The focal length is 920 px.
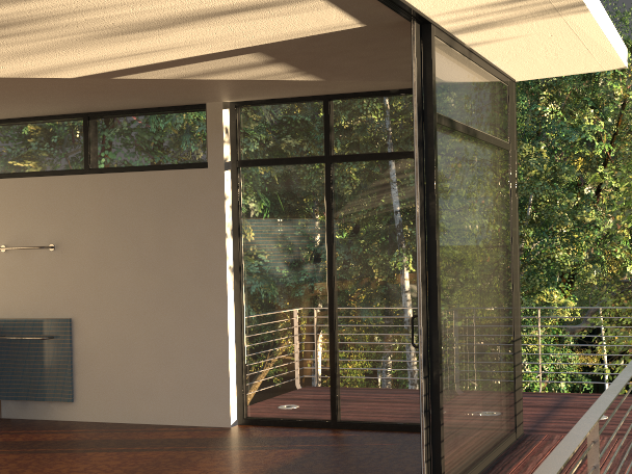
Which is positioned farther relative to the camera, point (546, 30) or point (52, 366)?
point (52, 366)

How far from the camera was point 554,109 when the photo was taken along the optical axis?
2337 cm

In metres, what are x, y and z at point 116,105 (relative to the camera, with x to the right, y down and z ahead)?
(-1.44, -0.97, 7.10)

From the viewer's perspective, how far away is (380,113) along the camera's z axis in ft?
22.1

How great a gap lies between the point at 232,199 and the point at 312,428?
1855 mm

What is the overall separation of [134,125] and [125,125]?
9 cm

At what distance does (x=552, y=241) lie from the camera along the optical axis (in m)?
19.4

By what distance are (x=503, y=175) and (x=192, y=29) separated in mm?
2467

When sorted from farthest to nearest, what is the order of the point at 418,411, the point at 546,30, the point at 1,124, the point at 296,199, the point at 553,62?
the point at 1,124 > the point at 296,199 > the point at 418,411 > the point at 553,62 > the point at 546,30

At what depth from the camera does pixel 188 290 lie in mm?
7296

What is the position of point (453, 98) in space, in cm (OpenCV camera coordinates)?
(75, -76, 500)

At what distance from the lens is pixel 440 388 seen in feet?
15.2

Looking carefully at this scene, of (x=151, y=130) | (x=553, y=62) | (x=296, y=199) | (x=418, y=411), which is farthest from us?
(x=151, y=130)

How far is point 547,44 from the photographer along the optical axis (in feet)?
18.2

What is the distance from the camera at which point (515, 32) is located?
204 inches

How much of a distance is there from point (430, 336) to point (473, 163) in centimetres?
120

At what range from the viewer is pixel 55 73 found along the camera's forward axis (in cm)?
477

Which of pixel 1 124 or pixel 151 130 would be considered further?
pixel 1 124

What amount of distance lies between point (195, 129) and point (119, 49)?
2849mm

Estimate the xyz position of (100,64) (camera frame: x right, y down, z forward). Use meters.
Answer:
(-1.04, -0.84, 4.73)

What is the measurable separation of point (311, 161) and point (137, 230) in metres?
1.54

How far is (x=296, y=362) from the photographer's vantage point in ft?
23.0

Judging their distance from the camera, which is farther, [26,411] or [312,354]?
[26,411]
